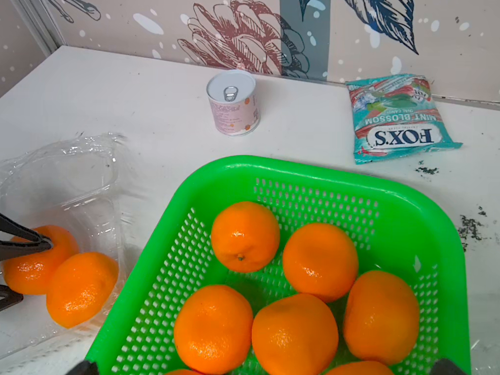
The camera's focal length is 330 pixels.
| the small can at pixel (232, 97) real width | 66 millimeters |
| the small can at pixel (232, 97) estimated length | 93 millimeters |
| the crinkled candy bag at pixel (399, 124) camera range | 459 millimeters |
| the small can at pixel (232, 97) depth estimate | 481 millimeters |
